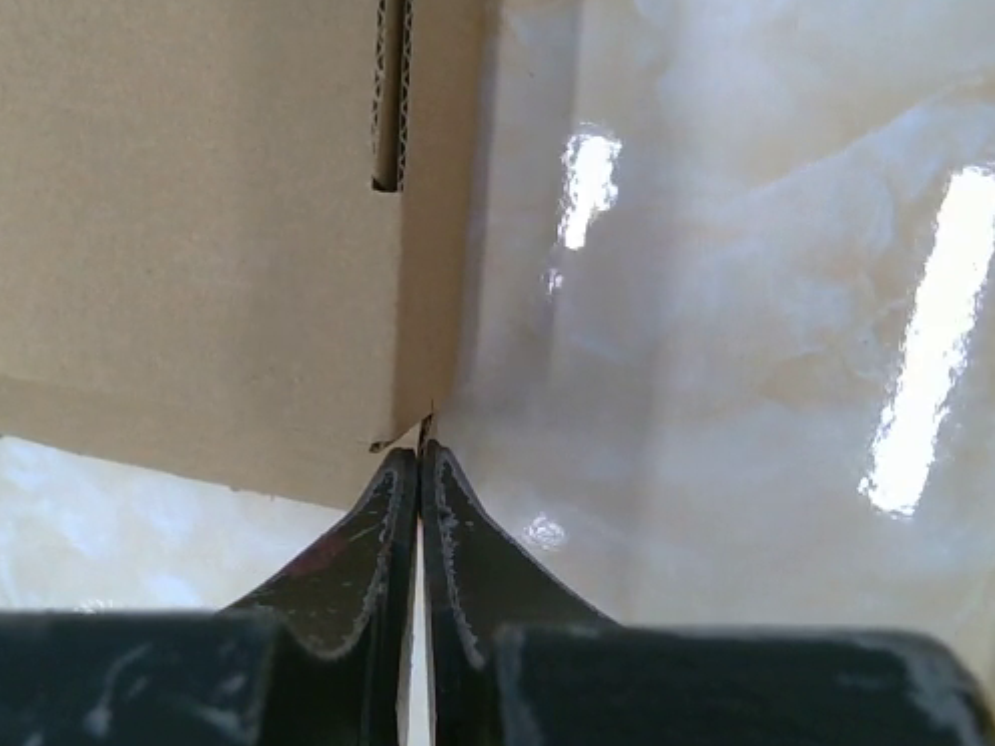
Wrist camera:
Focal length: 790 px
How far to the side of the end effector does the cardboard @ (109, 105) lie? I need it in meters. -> It's 0.051 m left.
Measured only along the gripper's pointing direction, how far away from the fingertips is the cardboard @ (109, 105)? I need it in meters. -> 0.034 m or so.
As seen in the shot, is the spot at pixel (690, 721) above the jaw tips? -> No.
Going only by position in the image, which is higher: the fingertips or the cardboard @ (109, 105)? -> In the image, the cardboard @ (109, 105) appears higher than the fingertips.
